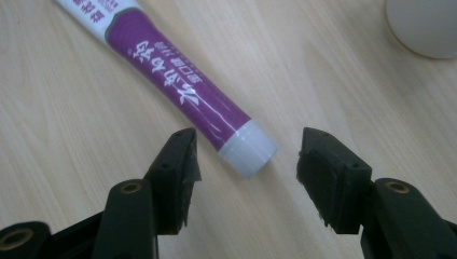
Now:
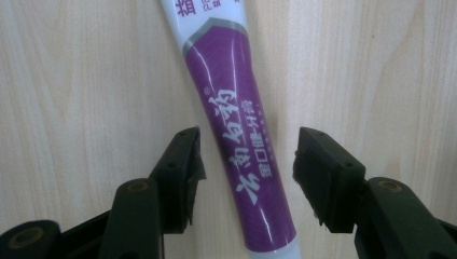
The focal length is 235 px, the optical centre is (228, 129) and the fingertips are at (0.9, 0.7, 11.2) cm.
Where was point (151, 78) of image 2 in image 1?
[101, 82]
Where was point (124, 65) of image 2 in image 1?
[79, 84]
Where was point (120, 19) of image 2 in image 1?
[65, 56]
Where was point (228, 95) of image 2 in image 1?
[143, 44]
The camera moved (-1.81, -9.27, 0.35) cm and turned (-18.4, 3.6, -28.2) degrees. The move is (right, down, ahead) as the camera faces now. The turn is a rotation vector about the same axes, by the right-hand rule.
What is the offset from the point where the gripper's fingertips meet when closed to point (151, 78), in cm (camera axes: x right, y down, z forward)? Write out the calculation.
Match in image 1: (101, 82)
Lens distortion: small
Corrected for the turn = (101, 82) rotated by (18.4, -3.6, 28.2) degrees = (123, -81)
Parallax in y = -81 - 78 = -159 px
Pixels from centre = -81 - 129 = -210 px
Depth = (focal length · move down - pixels from centre · move ahead) / parallax = (235 · (-9.27) - (-210) · 0.35) / (-159) = (-2178.45 - (-73.5)) / (-159) = -2104.95 / (-159) = 13.2 cm
Right of the camera = (x - centre x) · depth / focal length = (151 - 228) · 13.2 / 235 = -4.3 cm
Down from the camera = (y - centre y) · depth / focal length = (78 - 129) · 13.2 / 235 = -2.9 cm
From the fingertips = (right, down, depth) - fingertips = (-4.3, -2.9, 13.2) - (0.9, 0.7, 11.2) = (-5.2, -3.6, 2.0) cm
Between the fingers? no
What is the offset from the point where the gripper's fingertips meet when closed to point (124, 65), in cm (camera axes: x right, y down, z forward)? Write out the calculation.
Match in image 1: (79, 84)
Lens distortion: small
Corrected for the turn = (79, 84) rotated by (18.4, -3.6, 28.2) degrees = (97, -94)
Parallax in y = -94 - 65 = -159 px
Pixels from centre = -94 - 129 = -223 px
Depth = (focal length · move down - pixels from centre · move ahead) / parallax = (235 · (-9.27) - (-223) · 0.35) / (-159) = (-2178.45 - (-78.05)) / (-159) = -2100.4 / (-159) = 13.2 cm
Right of the camera = (x - centre x) · depth / focal length = (124 - 228) · 13.2 / 235 = -5.8 cm
Down from the camera = (y - centre y) · depth / focal length = (65 - 129) · 13.2 / 235 = -3.6 cm
From the fingertips = (right, down, depth) - fingertips = (-5.8, -3.6, 13.2) - (0.9, 0.7, 11.2) = (-6.7, -4.3, 2.0) cm
Between the fingers? no
